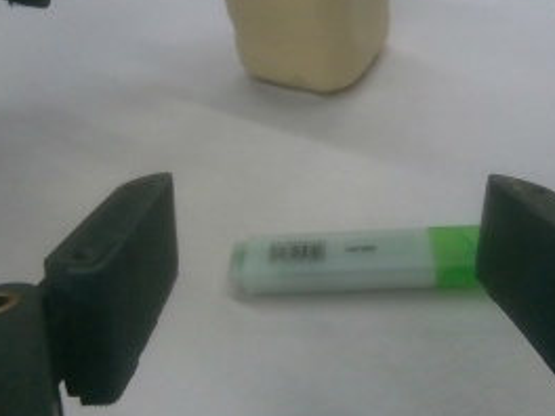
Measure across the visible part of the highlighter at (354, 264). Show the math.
Actual size ≈ 2.2 cm
Edge pixels: (353, 232), (355, 288)
Size in pixels = √((355 - 353)² + (288 - 232)²) = 56 px
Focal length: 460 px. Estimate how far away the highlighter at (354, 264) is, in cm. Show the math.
Distance from the camera = focal length · actual size / size in pixels = 460 · 2.2 / 56 = 18.1 cm
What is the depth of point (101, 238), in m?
0.07
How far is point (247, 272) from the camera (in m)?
0.18
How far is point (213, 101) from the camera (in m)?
0.30
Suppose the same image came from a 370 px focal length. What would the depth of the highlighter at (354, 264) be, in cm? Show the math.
Distance from the camera = focal length · actual size / size in pixels = 370 · 2.2 / 56 = 14.5 cm
